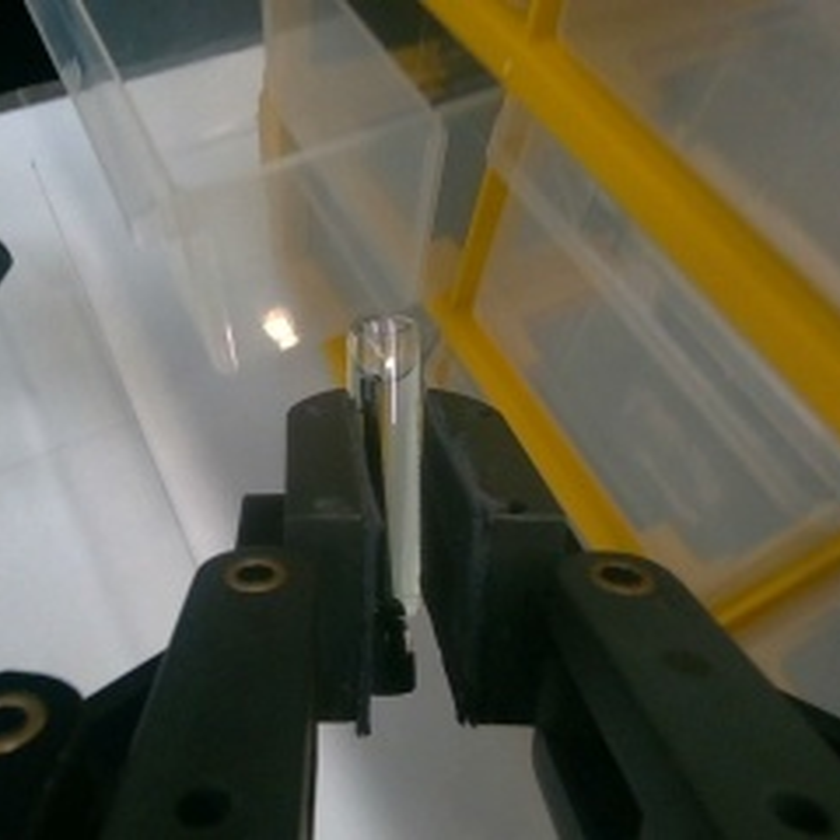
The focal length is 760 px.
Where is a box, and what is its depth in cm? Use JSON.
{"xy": [733, 481], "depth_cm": 17.1}
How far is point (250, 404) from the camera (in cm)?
37.3
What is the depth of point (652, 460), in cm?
19.3
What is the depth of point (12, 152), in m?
0.459
